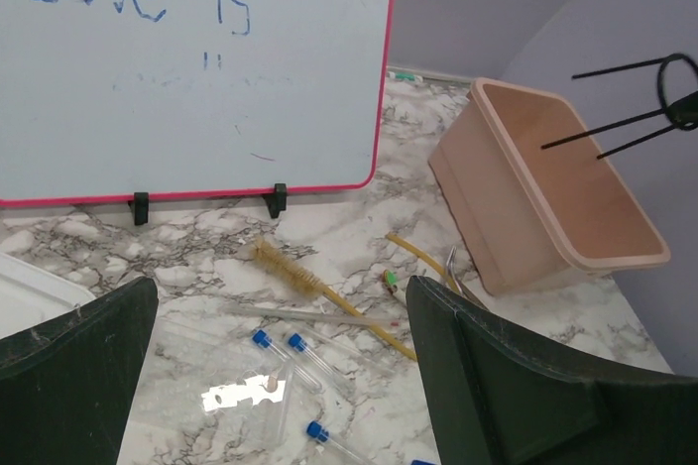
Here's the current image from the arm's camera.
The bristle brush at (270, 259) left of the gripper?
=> Yes
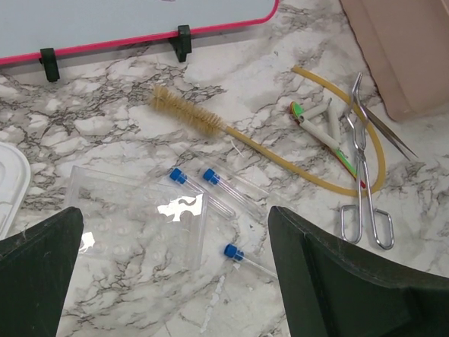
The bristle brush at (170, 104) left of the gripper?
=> Yes
